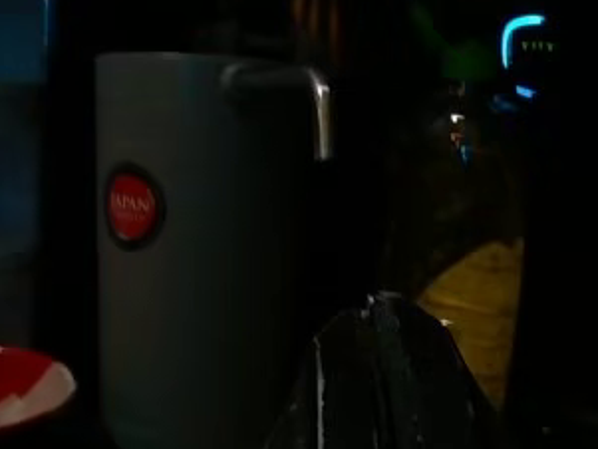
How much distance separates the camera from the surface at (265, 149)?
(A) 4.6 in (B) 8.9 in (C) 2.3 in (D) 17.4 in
D
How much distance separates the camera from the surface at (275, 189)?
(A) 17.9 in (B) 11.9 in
A
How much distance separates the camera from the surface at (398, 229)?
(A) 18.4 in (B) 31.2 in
A
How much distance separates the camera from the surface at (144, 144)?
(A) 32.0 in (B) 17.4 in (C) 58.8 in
B
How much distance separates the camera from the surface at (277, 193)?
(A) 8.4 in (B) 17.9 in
B
